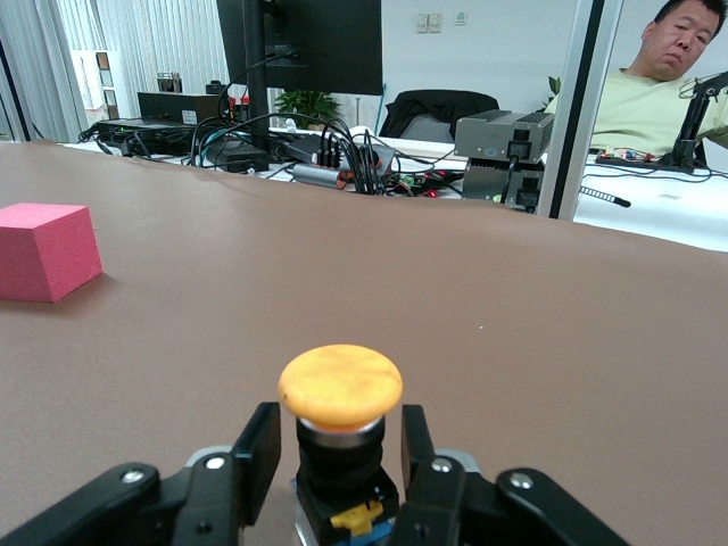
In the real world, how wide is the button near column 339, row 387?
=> 4 centimeters.
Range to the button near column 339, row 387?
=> 13 centimeters.
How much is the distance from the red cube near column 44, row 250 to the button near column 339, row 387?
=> 30 centimeters.
